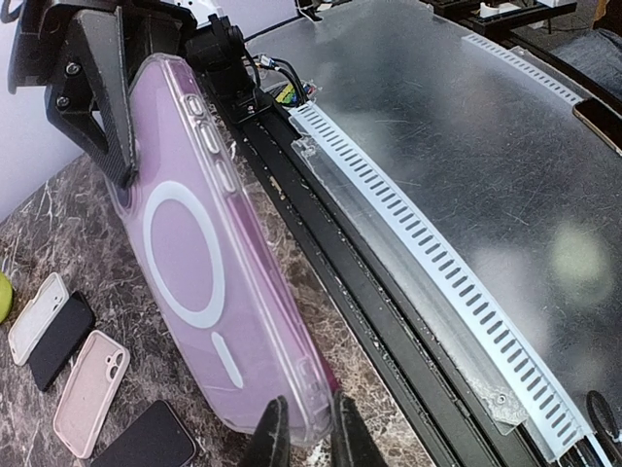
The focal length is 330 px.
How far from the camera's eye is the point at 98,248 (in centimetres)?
42.5

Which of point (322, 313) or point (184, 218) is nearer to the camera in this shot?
point (184, 218)

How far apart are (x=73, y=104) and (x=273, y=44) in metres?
0.59

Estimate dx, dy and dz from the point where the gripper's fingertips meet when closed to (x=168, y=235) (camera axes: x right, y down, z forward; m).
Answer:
(-0.052, -0.054, 0.025)

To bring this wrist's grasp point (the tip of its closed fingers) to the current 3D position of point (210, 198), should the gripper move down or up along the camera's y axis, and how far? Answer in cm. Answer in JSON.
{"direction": "up", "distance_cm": 6.5}

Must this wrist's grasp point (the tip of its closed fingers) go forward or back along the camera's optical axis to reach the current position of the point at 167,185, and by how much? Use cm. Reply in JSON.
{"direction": "forward", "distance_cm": 1.9}

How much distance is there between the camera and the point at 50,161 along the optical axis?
2.063ft

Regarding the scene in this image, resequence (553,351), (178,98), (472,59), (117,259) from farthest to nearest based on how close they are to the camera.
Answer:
(472,59), (117,259), (553,351), (178,98)

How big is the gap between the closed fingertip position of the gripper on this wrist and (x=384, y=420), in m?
0.19

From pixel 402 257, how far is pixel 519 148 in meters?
0.22

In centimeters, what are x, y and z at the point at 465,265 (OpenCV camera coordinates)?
(15.6, 2.9, 29.5)

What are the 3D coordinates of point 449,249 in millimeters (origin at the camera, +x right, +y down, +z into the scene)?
(144, 15, 307)

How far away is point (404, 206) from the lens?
344 millimetres

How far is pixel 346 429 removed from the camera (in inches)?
2.77

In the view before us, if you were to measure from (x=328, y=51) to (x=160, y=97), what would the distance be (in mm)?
543

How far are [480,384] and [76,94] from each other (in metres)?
0.34

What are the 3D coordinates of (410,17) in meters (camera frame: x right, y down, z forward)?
(0.225, -0.453, 0.572)

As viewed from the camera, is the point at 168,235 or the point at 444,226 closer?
the point at 168,235

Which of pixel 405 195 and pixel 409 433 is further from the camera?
pixel 405 195

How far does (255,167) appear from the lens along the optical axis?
0.43m

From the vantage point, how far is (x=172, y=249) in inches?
4.62

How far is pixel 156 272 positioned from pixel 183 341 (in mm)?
32

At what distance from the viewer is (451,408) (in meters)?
0.23

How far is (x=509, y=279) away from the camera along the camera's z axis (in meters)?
0.28

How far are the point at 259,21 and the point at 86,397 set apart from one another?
0.78 m

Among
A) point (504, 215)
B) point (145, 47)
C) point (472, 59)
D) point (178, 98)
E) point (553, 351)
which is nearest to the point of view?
point (178, 98)

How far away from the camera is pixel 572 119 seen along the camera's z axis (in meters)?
0.35
